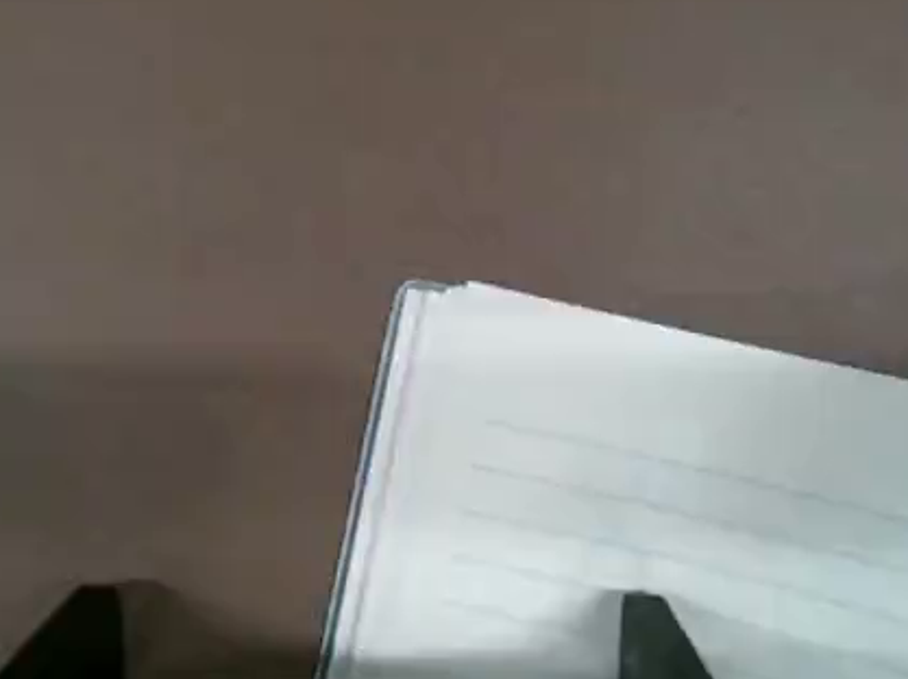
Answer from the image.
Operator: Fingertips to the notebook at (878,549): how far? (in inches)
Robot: 3.4 in
